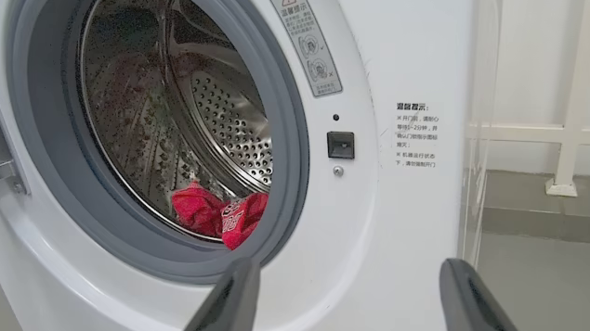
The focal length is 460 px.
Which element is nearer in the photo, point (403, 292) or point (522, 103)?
point (403, 292)

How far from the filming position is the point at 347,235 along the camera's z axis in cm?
40.5

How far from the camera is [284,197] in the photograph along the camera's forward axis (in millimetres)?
416

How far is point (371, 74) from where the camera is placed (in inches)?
13.08

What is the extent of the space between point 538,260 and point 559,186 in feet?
0.890

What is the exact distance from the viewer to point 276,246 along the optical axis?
1.472ft

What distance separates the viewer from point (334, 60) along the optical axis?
1.183ft

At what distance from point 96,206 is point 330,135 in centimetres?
33.2

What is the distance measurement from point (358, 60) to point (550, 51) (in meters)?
1.095

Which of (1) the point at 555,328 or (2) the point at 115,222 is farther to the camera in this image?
(1) the point at 555,328

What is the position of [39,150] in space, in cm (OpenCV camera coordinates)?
(-28.7, -1.5, 54.0)

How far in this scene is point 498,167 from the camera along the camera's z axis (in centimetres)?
137.4

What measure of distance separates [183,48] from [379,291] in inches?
24.61

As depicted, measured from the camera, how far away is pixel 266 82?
386 millimetres

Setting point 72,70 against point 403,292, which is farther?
point 72,70

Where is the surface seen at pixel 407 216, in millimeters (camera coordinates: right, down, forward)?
(88, 40, 354)

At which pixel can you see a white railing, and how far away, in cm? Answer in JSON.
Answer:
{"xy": [586, 51], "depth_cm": 108.5}

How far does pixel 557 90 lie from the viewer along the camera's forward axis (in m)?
1.224
